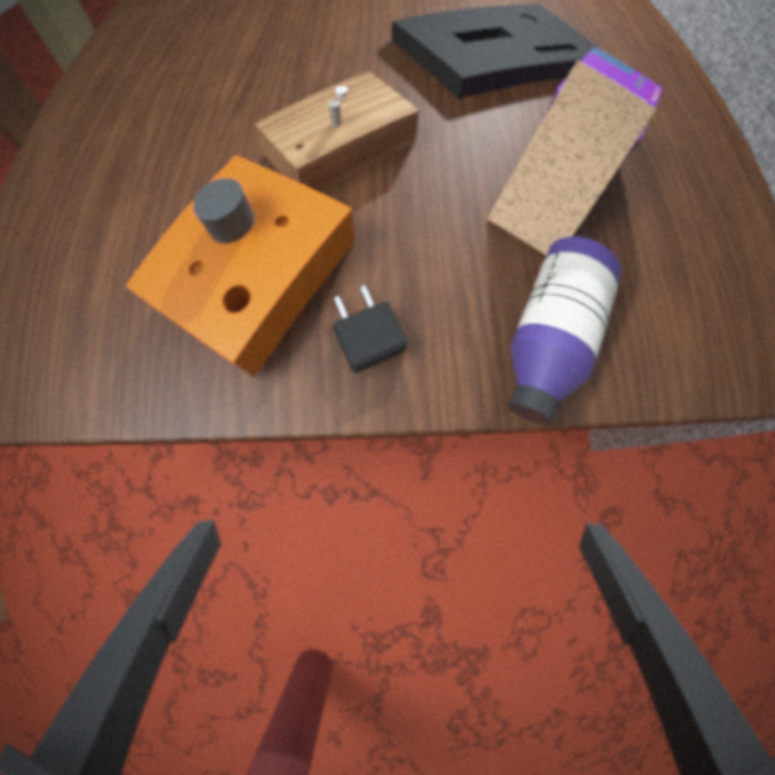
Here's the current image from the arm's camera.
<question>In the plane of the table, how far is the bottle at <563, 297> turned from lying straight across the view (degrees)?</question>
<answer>65 degrees</answer>
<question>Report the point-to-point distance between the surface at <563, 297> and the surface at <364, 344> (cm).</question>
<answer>13 cm</answer>
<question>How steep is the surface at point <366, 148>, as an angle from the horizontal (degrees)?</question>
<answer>90 degrees</answer>
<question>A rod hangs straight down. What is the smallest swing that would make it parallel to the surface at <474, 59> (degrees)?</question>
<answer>90 degrees</answer>
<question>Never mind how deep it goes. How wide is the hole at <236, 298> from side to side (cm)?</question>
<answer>2 cm</answer>
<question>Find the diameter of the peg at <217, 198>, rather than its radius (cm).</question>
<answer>3 cm</answer>
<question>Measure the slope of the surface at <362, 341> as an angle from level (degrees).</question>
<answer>0 degrees</answer>
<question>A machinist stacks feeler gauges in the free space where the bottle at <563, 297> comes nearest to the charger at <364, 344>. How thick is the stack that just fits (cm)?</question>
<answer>7 cm</answer>
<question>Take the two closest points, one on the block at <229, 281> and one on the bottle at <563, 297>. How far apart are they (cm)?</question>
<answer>13 cm</answer>
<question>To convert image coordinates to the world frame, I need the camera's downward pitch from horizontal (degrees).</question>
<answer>79 degrees</answer>
